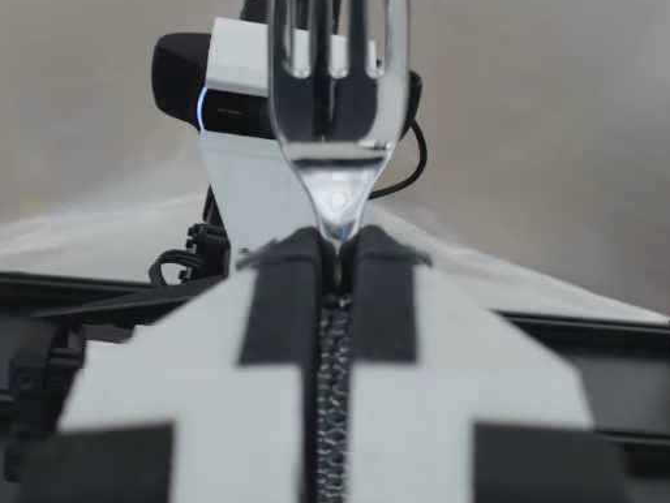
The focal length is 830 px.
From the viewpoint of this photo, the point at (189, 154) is 34.4 inches away.
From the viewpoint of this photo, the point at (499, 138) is 34.4 inches away.
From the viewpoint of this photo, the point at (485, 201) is 35.9 inches away.
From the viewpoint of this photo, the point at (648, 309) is 34.6 inches away.
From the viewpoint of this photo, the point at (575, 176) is 33.9 inches away.
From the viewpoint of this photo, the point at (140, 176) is 34.2 inches away.
